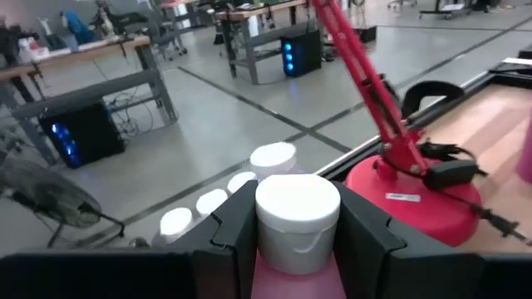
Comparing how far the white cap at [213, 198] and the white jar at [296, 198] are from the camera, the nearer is the white jar.
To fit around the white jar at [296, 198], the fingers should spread 2.4cm.
